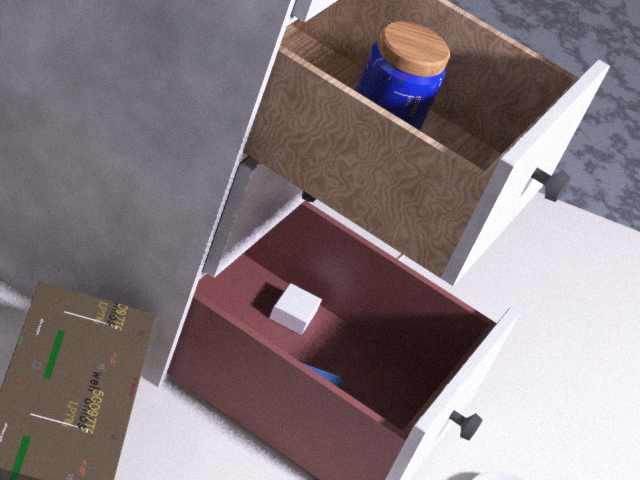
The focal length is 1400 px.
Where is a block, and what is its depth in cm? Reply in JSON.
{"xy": [295, 308], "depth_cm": 143.9}
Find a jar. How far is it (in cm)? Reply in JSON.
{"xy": [405, 71], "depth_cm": 115.5}
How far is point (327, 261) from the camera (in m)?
1.452
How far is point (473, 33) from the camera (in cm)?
124.4
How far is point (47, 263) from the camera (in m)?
1.344
